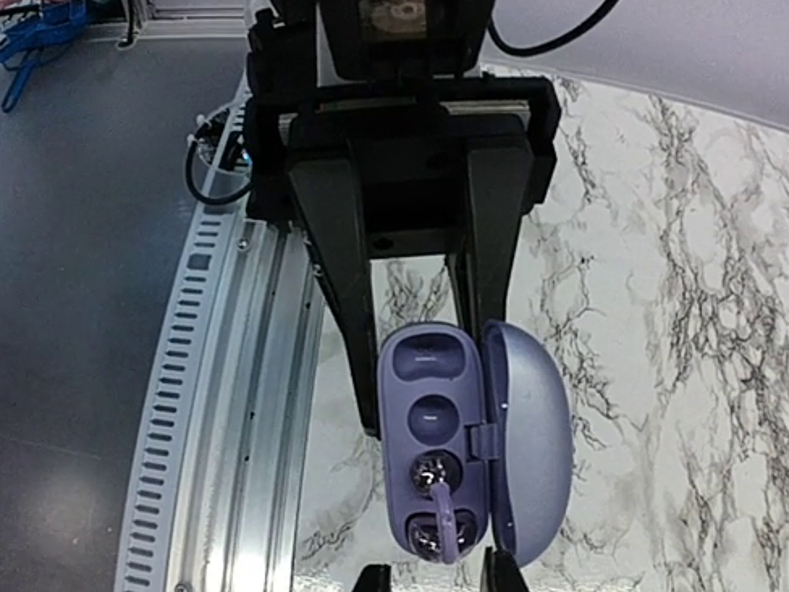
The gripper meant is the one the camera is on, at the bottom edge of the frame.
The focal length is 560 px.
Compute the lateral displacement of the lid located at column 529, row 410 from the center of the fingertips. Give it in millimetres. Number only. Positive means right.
25
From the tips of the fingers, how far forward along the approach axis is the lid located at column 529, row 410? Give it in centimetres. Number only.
3.6
